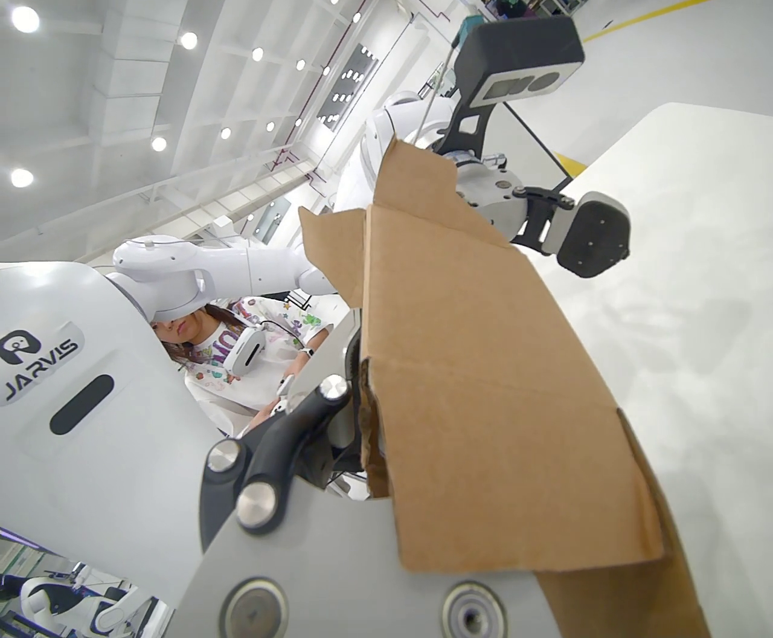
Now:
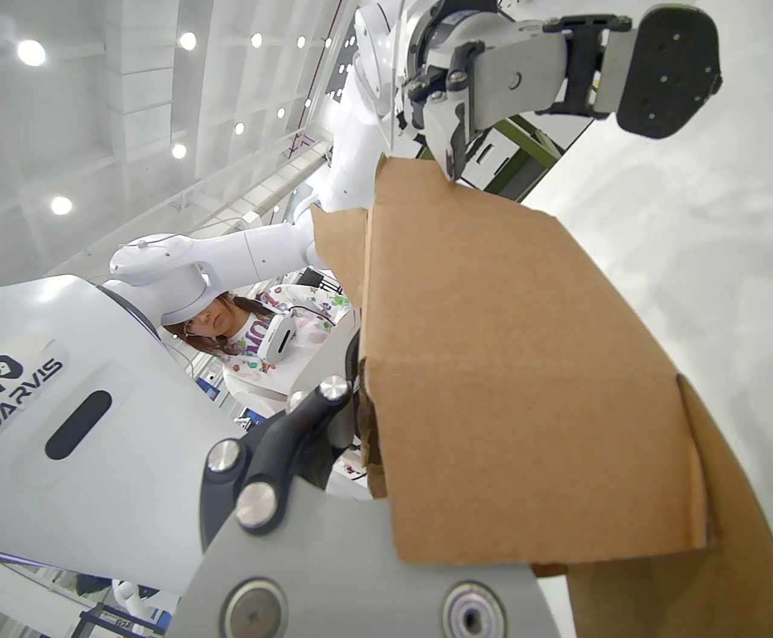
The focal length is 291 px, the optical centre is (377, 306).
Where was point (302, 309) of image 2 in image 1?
[274, 324]
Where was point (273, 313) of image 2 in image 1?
[244, 325]
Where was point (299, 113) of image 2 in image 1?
[288, 130]
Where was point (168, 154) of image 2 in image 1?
[146, 145]
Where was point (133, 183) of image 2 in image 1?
[102, 168]
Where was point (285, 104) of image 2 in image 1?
[275, 119]
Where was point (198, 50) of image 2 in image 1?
[198, 51]
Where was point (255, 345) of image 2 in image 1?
[222, 355]
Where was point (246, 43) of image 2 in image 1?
[246, 54]
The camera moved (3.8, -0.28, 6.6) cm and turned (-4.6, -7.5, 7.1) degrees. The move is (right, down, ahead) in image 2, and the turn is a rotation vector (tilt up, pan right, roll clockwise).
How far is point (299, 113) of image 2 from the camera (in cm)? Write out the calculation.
In image 1: (288, 130)
Lens distortion: small
With the camera's turn undone = (288, 130) rotated by (4.6, 7.5, -7.1) degrees = (302, 114)
Disparity in x = 302 − 299 = 3 px, too small to triangulate
Estimated depth ≈ 648.8 cm
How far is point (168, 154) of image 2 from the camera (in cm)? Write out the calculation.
In image 1: (146, 145)
Lens distortion: too large to triangulate
Estimated depth ≈ 437.6 cm
